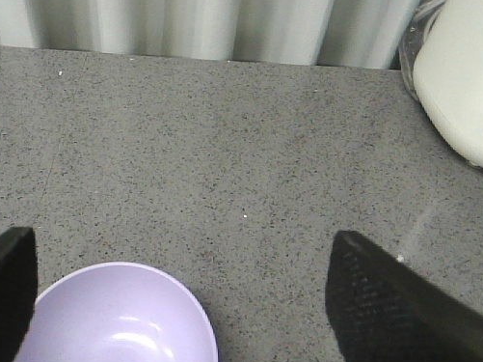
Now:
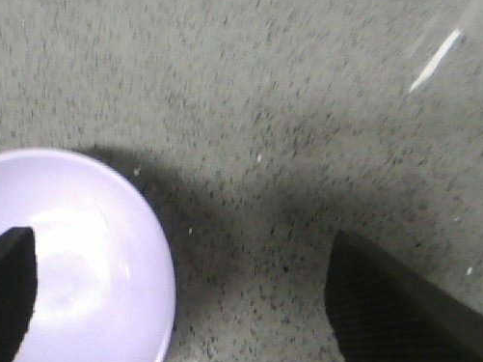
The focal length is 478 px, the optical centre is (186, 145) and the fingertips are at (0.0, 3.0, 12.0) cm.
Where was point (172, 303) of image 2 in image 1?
out of view
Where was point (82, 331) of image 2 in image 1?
out of view
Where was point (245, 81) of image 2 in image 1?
[255, 249]
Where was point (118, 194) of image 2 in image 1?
[174, 300]
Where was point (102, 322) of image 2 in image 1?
out of view
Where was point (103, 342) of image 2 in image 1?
out of view
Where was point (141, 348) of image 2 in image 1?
out of view
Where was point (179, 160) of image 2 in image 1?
[209, 297]
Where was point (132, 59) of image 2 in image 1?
[179, 225]
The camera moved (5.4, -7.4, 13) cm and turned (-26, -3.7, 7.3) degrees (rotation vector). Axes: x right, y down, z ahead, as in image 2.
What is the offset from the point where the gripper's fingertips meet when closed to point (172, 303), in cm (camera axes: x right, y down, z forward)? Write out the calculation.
In image 1: out of view, so can't triangulate
Depth by eye ≈ 20.9 cm
Right of the camera = (x - centre x) · depth / focal length = (172 - 186) · 20.9 / 478 = -0.6 cm
Down from the camera = (y - centre y) · depth / focal length = (303 - 145) · 20.9 / 478 = 6.9 cm
From the fingertips = (right, down, depth) - fingertips = (-0.6, 6.9, 20.9) - (0.0, 3.0, 12.0) = (-0.6, 3.9, 8.9) cm
Is that point where the fingertips would close? no
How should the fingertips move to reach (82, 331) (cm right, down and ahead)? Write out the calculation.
In image 1: out of view, so can't triangulate
Depth by eye ≈ 25.1 cm
Right of the camera = (x - centre x) · depth / focal length = (82 - 186) · 25.1 / 478 = -5.5 cm
Down from the camera = (y - centre y) · depth / focal length = (331 - 145) · 25.1 / 478 = 9.8 cm
From the fingertips = (right, down, depth) - fingertips = (-5.5, 9.8, 25.1) - (0.0, 3.0, 12.0) = (-5.5, 6.8, 13.1) cm
Is that point where the fingertips would close? no
